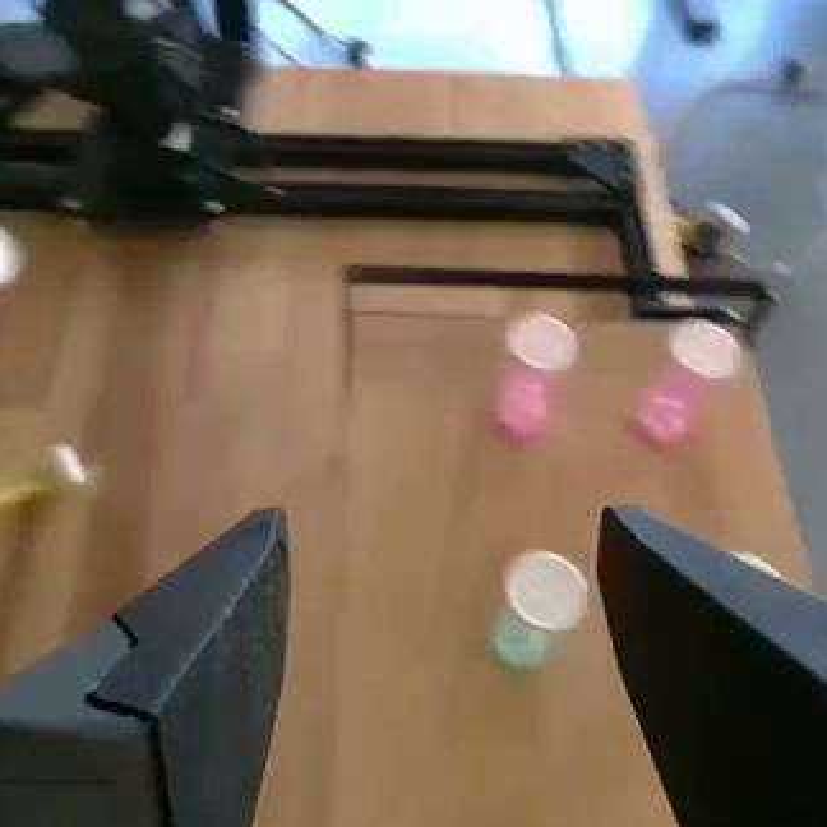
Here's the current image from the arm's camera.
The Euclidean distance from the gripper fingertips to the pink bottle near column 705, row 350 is 0.252 m.
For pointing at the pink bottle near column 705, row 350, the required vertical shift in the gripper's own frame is down.
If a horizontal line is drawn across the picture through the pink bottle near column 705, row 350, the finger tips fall below it.
